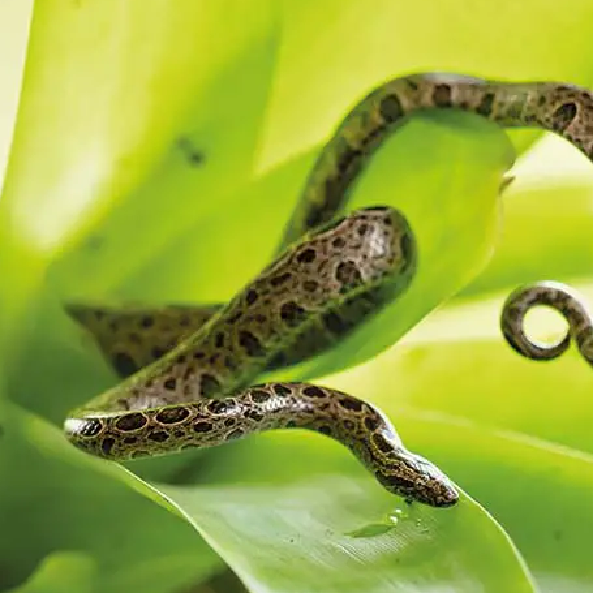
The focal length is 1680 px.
Checking: how far is the broad green leaf at (283, 561) from the green leaf at (394, 176)?
A: 0.047 m
B: 0.161 m
C: 0.298 m
D: 0.087 m
D

Compare the depth of the broad green leaf at (283, 561) and the green leaf at (394, 176); which is closer to the camera?
A: the broad green leaf
B: the green leaf
A

How far from the camera would you say the spot at pixel (563, 68) is?
A: 0.363 m
B: 0.733 m
A

What's farther from the viewpoint: the spot at pixel (459, 583) or the spot at pixel (306, 405)?
A: the spot at pixel (306, 405)
B: the spot at pixel (459, 583)
A

